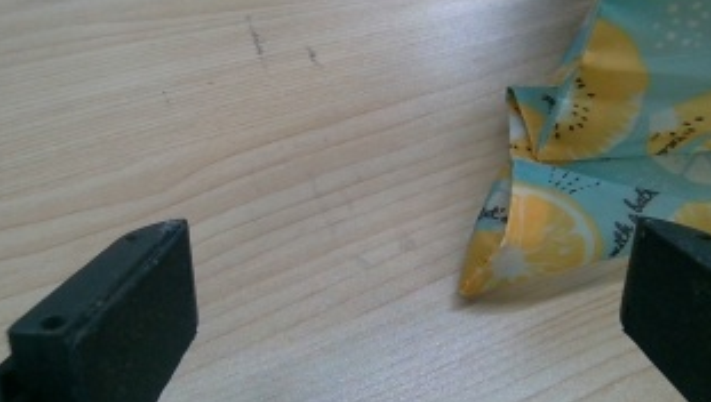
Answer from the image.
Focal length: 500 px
Is the surface at (451, 55) in front of the surface at (611, 126), as seen from the camera? (Y/N) Answer: N
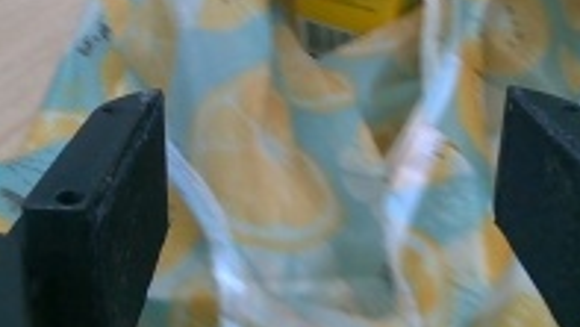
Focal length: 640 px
Is the surface at (390, 86) in front of the surface at (1, 13), as seen from the camera? (Y/N) Answer: Y
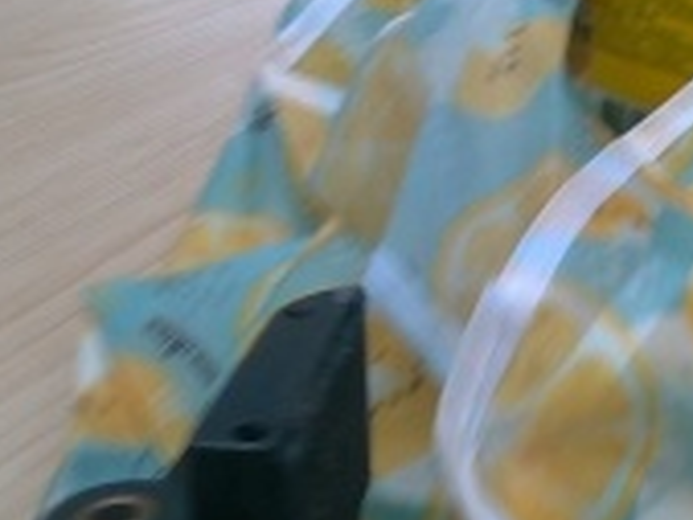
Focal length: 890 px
Is the surface at (63, 325) in front of the surface at (403, 280), as seen from the camera? (Y/N) Answer: N
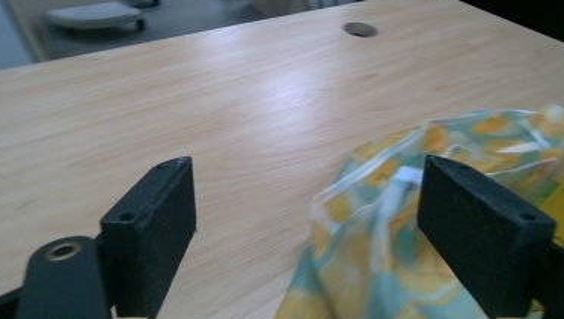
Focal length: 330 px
Is the surface at (29, 194) in front of the surface at (444, 30), as seen from the camera? (Y/N) Answer: Y
